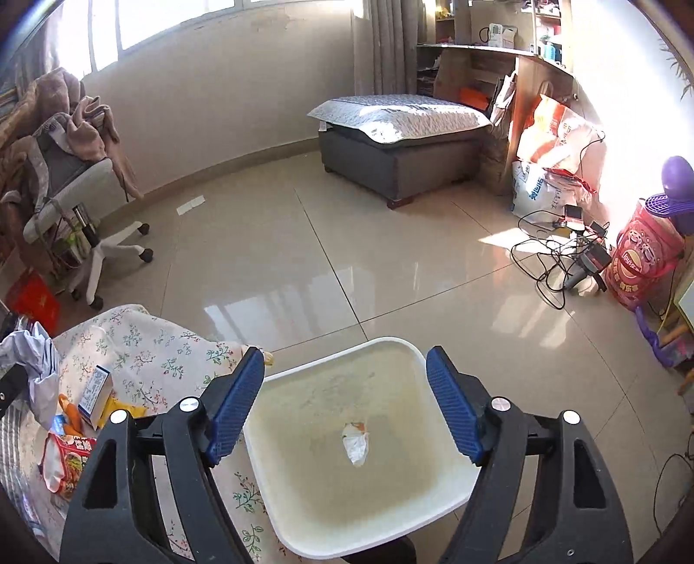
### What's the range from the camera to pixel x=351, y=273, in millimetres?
779

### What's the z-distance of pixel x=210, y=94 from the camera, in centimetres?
110.8

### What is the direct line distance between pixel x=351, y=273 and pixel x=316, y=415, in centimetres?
45.9

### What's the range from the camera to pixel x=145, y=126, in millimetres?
1046

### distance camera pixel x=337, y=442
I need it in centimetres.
42.4

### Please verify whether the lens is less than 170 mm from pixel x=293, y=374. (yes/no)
no

